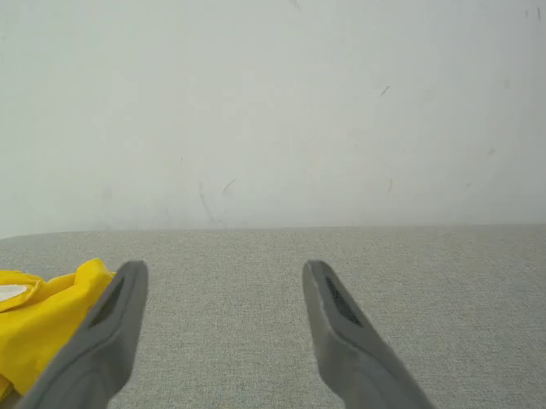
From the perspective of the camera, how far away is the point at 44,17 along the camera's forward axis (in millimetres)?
463

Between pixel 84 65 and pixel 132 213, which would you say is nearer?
pixel 84 65

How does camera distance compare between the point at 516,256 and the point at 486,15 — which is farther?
the point at 486,15

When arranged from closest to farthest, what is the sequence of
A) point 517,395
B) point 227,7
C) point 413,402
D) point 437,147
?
point 413,402, point 517,395, point 227,7, point 437,147

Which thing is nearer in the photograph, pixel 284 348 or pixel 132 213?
pixel 284 348

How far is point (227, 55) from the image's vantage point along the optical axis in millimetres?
492

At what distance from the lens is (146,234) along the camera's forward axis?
453 mm

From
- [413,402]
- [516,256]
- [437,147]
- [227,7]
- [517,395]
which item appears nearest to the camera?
[413,402]

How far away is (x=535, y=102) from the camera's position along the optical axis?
1.716 ft

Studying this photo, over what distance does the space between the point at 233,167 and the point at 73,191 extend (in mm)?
242

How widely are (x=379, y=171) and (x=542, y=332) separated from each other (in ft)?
0.996

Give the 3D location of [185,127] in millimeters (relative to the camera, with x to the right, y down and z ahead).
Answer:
(-117, -103, 533)

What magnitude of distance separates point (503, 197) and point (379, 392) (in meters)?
0.604

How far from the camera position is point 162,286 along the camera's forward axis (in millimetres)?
352

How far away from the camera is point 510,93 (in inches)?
20.38

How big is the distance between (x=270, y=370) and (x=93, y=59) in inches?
16.90

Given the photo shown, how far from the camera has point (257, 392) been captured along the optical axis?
0.252 m

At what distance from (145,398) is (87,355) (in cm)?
20.8

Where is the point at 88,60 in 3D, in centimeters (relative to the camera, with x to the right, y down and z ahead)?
(-23.0, -18.1, 48.9)

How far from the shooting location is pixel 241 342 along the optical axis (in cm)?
29.0

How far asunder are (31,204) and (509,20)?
0.680 meters

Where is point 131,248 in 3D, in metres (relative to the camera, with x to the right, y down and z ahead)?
(-0.151, 0.047, 0.419)

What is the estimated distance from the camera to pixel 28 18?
1.516 feet
